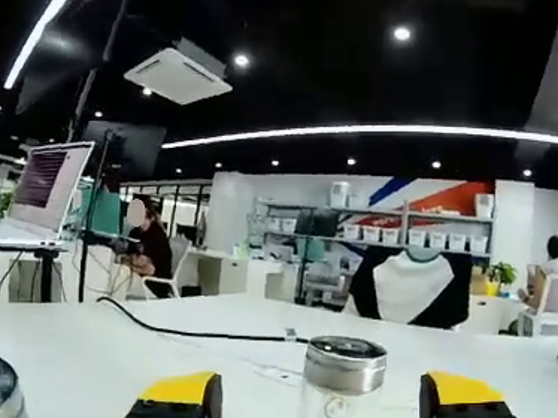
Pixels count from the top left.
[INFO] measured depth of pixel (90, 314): 51.3 cm
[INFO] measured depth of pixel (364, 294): 108.8 cm
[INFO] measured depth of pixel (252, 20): 271.2 cm
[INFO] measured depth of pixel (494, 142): 378.6 cm
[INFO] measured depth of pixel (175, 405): 6.8 cm
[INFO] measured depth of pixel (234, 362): 43.5 cm
